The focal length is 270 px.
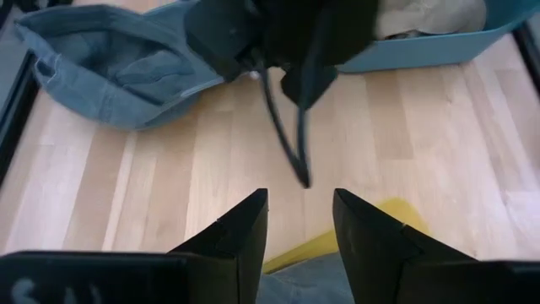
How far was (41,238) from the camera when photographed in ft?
1.04

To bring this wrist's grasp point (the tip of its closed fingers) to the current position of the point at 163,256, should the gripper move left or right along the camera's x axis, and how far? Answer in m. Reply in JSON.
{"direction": "left", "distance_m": 0.024}

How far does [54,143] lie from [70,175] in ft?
0.19

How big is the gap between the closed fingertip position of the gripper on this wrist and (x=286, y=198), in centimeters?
22.5

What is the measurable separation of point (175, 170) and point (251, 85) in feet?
0.52

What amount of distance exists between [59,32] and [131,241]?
25.4cm

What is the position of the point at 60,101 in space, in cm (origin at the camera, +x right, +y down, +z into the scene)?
(-23.1, -5.8, 29.4)

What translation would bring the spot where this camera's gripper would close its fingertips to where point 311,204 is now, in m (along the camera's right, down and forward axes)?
(0.037, 0.041, 0.220)

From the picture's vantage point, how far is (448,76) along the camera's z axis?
396 millimetres

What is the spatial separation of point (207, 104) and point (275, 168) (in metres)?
0.14

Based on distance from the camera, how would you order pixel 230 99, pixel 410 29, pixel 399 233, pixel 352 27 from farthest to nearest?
pixel 230 99 → pixel 410 29 → pixel 352 27 → pixel 399 233

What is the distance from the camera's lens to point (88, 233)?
0.32m

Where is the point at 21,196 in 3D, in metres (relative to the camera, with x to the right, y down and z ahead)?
(-0.312, 0.052, 0.336)

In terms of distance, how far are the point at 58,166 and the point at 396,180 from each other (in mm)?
432

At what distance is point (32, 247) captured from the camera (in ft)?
1.03

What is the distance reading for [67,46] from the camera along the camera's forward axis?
0.32 m

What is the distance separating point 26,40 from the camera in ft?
0.91

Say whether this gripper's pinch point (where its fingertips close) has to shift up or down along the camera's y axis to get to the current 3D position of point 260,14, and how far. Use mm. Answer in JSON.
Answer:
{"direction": "up", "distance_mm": 121}

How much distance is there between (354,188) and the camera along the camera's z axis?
336mm

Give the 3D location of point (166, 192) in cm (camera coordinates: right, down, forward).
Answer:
(-13.1, 4.7, 33.6)

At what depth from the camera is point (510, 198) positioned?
0.33 m

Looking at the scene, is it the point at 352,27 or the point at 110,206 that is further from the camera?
the point at 110,206

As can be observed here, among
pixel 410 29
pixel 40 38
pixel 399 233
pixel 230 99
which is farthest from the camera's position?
pixel 230 99

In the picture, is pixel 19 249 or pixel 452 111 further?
pixel 452 111

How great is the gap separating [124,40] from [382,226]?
0.41m

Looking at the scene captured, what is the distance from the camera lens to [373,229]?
71 mm

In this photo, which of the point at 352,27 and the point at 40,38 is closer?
the point at 352,27
